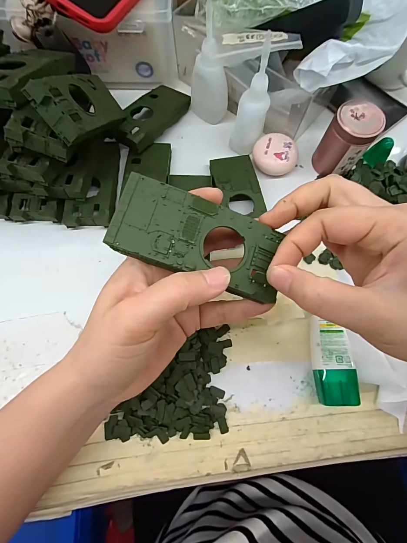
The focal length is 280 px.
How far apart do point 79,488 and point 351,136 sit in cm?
38.3

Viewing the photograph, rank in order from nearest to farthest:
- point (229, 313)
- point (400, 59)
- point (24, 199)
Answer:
point (229, 313), point (24, 199), point (400, 59)

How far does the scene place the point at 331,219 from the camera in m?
0.151

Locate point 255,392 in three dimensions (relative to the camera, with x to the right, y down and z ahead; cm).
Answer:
(4.6, 10.7, 25.1)

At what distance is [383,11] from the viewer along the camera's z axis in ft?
0.856

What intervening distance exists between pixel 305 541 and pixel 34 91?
1.488 ft

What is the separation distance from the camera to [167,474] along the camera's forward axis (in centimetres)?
23.1

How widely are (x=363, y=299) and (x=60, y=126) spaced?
24.6 centimetres

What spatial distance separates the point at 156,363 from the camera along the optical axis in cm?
18.2

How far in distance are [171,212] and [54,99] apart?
0.478 ft

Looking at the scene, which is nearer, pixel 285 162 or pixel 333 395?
pixel 333 395

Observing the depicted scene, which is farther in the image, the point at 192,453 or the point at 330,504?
the point at 330,504

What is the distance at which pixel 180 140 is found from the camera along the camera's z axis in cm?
32.9

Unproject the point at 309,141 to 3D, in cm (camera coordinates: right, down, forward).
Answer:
(12.5, -15.3, 33.2)

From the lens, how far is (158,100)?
1.061 ft

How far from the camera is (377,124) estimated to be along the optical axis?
261 millimetres

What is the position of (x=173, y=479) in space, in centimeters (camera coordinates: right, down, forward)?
(-2.4, 17.0, 23.0)

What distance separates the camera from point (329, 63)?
0.786ft

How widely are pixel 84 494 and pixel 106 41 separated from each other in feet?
1.420

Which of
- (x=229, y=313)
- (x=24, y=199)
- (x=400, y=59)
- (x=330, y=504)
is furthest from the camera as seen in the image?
(x=330, y=504)

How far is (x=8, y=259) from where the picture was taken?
0.312 meters

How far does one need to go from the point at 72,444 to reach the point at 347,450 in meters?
0.216

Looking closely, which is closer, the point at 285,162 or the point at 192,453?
the point at 192,453
